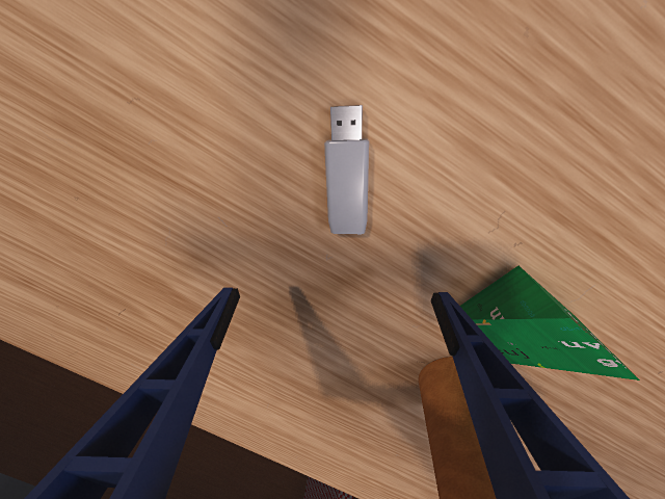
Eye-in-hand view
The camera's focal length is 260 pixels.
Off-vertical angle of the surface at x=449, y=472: 0 degrees
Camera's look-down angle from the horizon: 61 degrees
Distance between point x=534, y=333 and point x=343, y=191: 4 inches
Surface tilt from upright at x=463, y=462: 0 degrees
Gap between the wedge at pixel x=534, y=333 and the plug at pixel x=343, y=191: 3 inches
